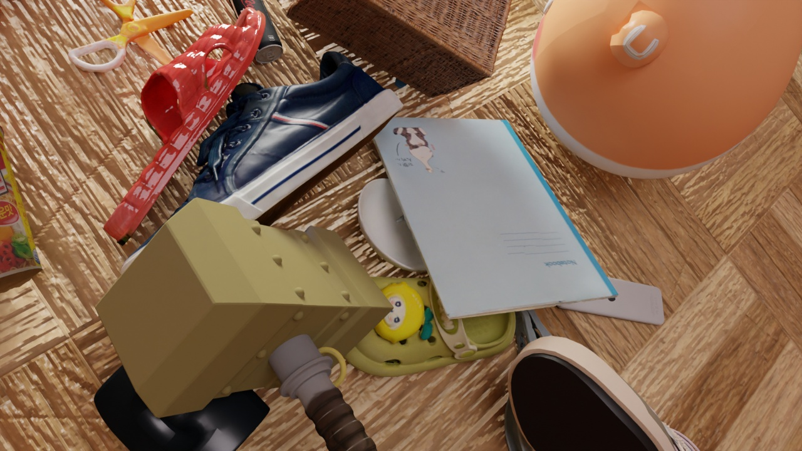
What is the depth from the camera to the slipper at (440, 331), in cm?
52.0
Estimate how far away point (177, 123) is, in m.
0.457
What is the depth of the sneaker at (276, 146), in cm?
48.5
